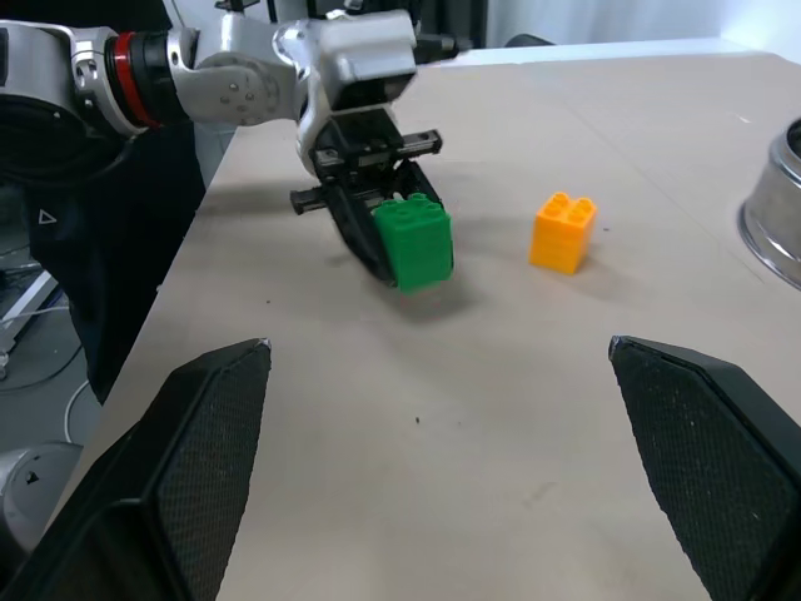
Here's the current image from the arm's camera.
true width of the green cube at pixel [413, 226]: 3.7 centimeters
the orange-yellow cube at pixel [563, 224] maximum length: 4.6 centimeters
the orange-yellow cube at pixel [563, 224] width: 3.3 centimeters
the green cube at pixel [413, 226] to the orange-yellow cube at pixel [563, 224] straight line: 9.9 centimeters
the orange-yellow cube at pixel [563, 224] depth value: 30.0 centimeters
